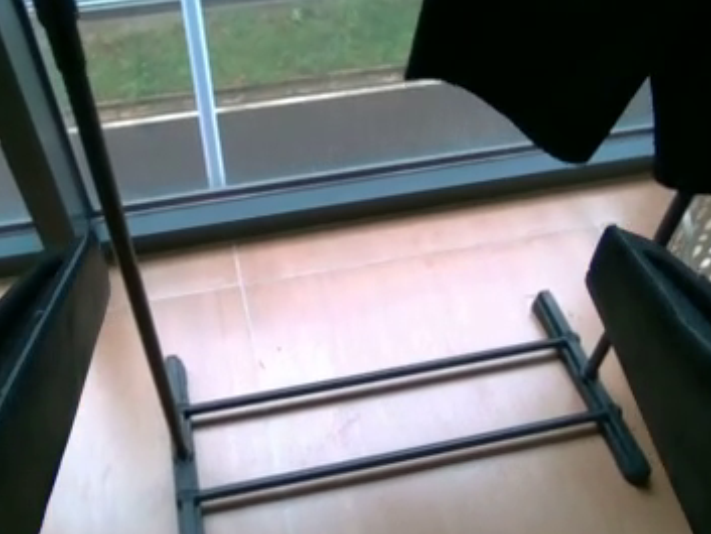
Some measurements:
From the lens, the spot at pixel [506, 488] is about 115 centimeters away.
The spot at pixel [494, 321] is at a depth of 139 centimeters.
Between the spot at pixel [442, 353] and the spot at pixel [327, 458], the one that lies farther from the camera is the spot at pixel [442, 353].
